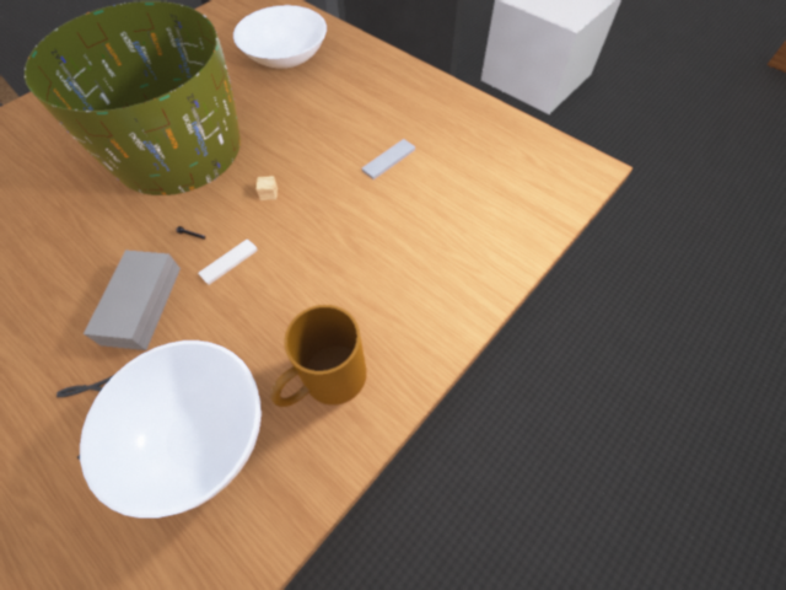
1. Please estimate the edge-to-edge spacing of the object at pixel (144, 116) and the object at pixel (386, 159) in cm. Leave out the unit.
20.4
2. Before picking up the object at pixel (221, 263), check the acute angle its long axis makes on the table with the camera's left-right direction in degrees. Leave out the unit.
45
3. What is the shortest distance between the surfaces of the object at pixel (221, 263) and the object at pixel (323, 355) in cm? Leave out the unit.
17.8
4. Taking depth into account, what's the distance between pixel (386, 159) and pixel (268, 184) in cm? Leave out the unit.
18.8
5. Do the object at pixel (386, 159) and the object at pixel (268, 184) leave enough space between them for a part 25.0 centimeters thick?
no
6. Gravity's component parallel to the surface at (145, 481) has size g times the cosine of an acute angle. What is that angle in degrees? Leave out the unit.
42
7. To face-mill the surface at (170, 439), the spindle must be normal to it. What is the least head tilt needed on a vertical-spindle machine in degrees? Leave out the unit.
3
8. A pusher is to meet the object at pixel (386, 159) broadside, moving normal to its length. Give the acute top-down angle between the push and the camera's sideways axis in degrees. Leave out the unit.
47
